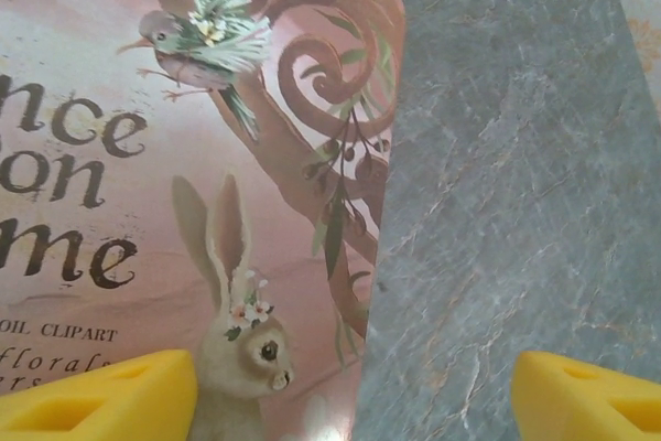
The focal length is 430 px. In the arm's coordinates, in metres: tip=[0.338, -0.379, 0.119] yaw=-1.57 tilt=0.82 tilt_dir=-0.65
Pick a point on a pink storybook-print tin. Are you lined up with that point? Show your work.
Pink storybook-print tin: pixel (165, 165)
Going straight down, the gripper lands at: (311, 358)
Gap right in the image: about -0.037 m
Gap up in the image: about 0.046 m
Image right, in the arm's axes = (cos(yaw), sin(yaw)) = (cos(-1.57), sin(-1.57)) = (0.001, -1.000)
Image up, in the arm's axes = (-sin(yaw), cos(yaw)) = (1.000, 0.001)
Move = gap right * image right + gap up * image up = -0.037 * (0.001, -1.000) + 0.046 * (1.000, 0.001) = (0.046, 0.037) m
New position = tip + move = (0.338, -0.379) + (0.046, 0.037) = (0.384, -0.342) m
Length of the move = sqrt(0.046^2 + 0.037^2) = 0.059 m
Lined up (within 0.02 m)? 0.059 >= 0.02, so no
